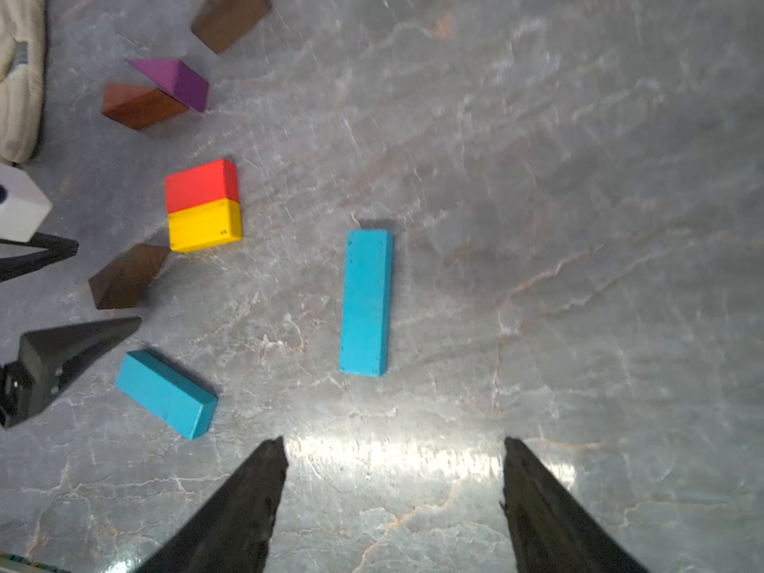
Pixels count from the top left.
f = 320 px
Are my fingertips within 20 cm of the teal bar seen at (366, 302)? Yes.
